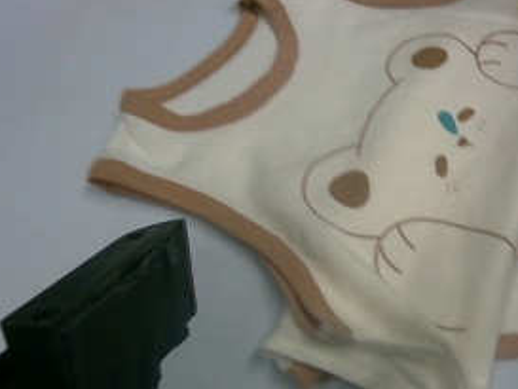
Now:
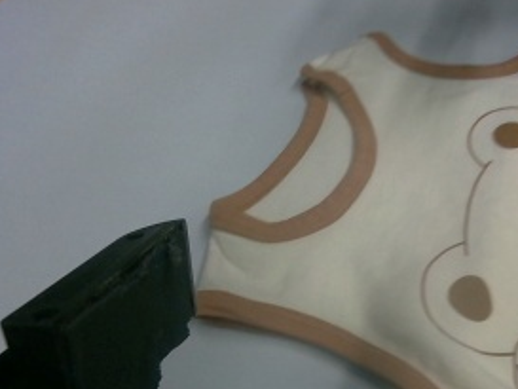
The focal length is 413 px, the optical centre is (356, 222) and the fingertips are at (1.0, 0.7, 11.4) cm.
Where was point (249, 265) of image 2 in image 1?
[152, 146]
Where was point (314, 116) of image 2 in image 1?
[243, 31]
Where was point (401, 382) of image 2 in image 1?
[266, 250]
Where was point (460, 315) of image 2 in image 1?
[335, 202]
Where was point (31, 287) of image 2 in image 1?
out of view
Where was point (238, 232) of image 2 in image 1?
[147, 118]
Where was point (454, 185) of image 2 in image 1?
[363, 96]
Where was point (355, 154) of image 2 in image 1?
[275, 65]
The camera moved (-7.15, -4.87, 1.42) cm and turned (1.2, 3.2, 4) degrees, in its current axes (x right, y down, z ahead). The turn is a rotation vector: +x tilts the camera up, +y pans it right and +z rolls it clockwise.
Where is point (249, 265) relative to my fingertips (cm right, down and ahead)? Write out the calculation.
Same point in image 1: (152, 146)
Lens distortion: small
Corrected for the turn = (152, 146) rotated by (-1.2, -3.2, -4) degrees = (119, 168)
Parallax in x = 119 − 249 = -130 px
Pixels from centre = 119 − 356 = -237 px
Depth = (focal length × move right − pixels from centre × move ahead) ÷ parallax = (413 × (-7.15) − (-237) × 1.42) ÷ (-130) = (-2952.95 − (-336.54)) ÷ (-130) = -2616.41 ÷ (-130) = 20.1 cm
Right of the camera = (x − centre x) × depth ÷ focal length = (249 − 356) × 20.1 ÷ 413 = -5.2 cm
Down from the camera = (y − centre y) × depth ÷ focal length = (265 − 222) × 20.1 ÷ 413 = 2.1 cm
Offset = (right, down, depth) − fingertips = (-5.2, 2.1, 20.1) − (1.0, 0.7, 11.4) = (-6.2, 1.4, 8.7) cm
Between the fingers? no
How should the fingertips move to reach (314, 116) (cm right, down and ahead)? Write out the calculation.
Same point in image 1: (243, 31)
Lens distortion: small
Corrected for the turn = (243, 31) rotated by (-1.2, -3.2, -4) degrees = (206, 47)
Parallax in x = 206 − 314 = -108 px
Pixels from centre = 206 − 356 = -150 px
Depth = (focal length × move right − pixels from centre × move ahead) ÷ parallax = (413 × (-7.15) − (-150) × 1.42) ÷ (-108) = (-2952.95 − (-213)) ÷ (-108) = -2739.95 ÷ (-108) = 25.4 cm
Right of the camera = (x − centre x) × depth ÷ focal length = (314 − 356) × 25.4 ÷ 413 = -2.6 cm
Down from the camera = (y − centre y) × depth ÷ focal length = (116 − 222) × 25.4 ÷ 413 = -6.5 cm
Offset = (right, down, depth) − fingertips = (-2.6, -6.5, 25.4) − (1.0, 0.7, 11.4) = (-3.6, -7.2, 14.0) cm
Between the fingers? no
